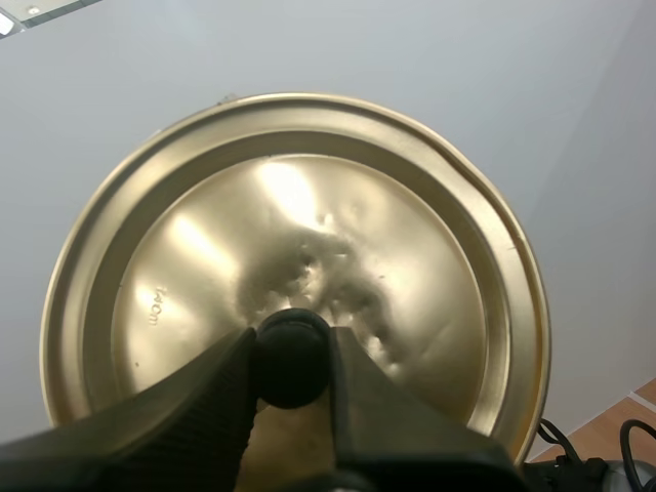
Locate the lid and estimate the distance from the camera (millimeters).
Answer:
(309, 256), 146 millimeters

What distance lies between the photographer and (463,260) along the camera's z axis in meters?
0.15

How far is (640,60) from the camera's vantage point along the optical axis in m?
0.53

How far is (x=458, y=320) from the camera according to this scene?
0.15 meters

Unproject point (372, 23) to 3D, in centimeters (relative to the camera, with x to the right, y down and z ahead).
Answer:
(4.2, -25.0, 44.6)

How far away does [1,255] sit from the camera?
0.40 m

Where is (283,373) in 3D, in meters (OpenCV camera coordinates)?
(-0.015, 0.038, 0.118)

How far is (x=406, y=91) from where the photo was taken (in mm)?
466

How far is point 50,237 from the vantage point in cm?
41.2

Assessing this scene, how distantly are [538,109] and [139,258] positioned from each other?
526 millimetres

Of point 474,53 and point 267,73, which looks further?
point 474,53

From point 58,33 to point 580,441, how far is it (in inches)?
34.12

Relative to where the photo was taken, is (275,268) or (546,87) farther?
(546,87)

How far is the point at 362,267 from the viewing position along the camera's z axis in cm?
14.6

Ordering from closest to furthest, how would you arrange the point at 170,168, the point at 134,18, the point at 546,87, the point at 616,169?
the point at 170,168
the point at 134,18
the point at 546,87
the point at 616,169

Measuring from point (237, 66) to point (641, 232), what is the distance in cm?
61.4

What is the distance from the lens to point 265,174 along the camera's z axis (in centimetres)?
14.9

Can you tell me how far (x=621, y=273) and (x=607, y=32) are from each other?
0.34 metres
